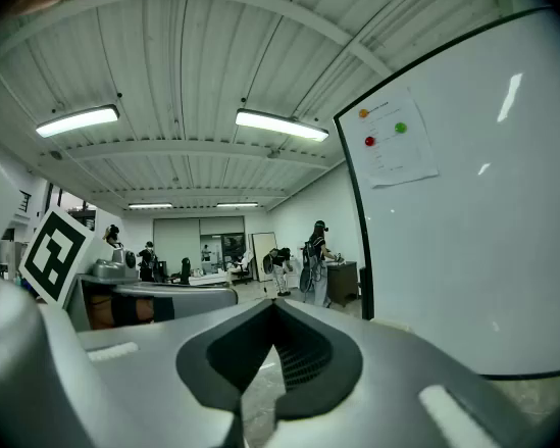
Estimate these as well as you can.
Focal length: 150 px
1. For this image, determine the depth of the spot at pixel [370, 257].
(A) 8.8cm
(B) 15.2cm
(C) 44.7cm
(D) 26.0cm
(C)
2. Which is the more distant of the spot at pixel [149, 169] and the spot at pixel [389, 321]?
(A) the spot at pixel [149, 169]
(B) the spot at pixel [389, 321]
(A)
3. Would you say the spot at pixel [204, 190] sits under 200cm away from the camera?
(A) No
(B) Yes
(A)
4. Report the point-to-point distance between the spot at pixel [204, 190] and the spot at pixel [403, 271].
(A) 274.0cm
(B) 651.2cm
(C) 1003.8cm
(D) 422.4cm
(D)
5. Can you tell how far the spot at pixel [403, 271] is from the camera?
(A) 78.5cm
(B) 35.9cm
(B)
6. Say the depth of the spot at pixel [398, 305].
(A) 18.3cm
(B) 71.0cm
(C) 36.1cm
(C)
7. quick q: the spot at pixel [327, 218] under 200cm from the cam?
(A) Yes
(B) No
(B)
